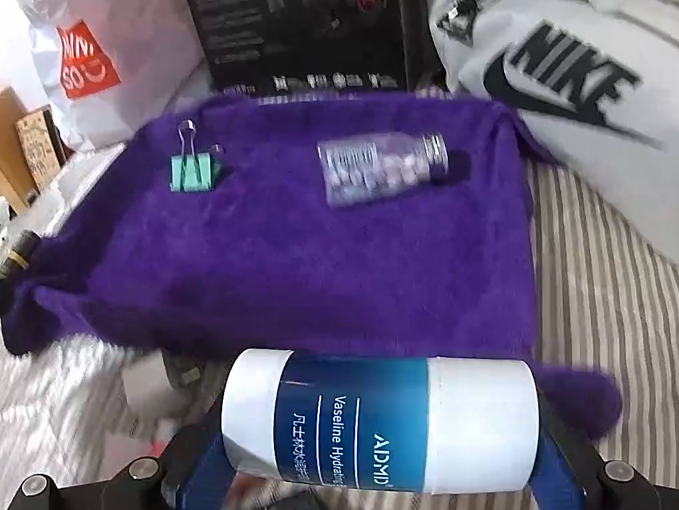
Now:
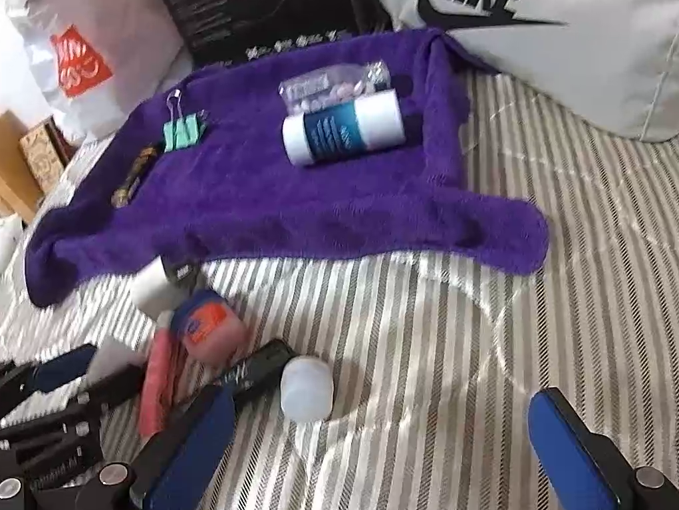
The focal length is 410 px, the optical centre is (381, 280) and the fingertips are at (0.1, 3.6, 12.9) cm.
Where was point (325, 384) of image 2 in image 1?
out of view
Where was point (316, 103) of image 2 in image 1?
[357, 173]
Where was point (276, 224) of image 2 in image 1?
[305, 336]
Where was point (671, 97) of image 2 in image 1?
out of view
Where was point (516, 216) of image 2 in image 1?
[597, 395]
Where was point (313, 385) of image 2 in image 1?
out of view
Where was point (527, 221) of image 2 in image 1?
[606, 401]
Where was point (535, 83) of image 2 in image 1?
[606, 194]
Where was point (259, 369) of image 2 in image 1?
out of view
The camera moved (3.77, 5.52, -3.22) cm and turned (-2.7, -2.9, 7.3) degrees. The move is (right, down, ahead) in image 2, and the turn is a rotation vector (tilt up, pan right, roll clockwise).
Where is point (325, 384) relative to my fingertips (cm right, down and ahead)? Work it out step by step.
Same point in image 1: out of view, so can't triangulate
Depth ≈ 16.5 cm
Right of the camera = (x − centre x) × depth / focal length = (325 − 381) × 16.5 / 410 = -2.3 cm
Down from the camera = (y − centre y) × depth / focal length = (384 − 280) × 16.5 / 410 = 4.2 cm
Offset = (right, down, depth) − fingertips = (-2.3, 4.2, 16.5) − (0.1, 3.6, 12.9) = (-2.4, 0.6, 3.6) cm
Between the fingers? no
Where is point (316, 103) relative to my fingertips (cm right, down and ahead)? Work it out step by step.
Same point in image 1: (357, 173)
Lens distortion: too large to triangulate
Depth ≈ 27.4 cm
Right of the camera ≈ -4.7 cm
Down from the camera ≈ -12.7 cm
Offset = (right, down, depth) − fingertips = (-4.7, -12.7, 27.4) − (0.1, 3.6, 12.9) = (-4.8, -16.3, 14.5) cm
Between the fingers? no
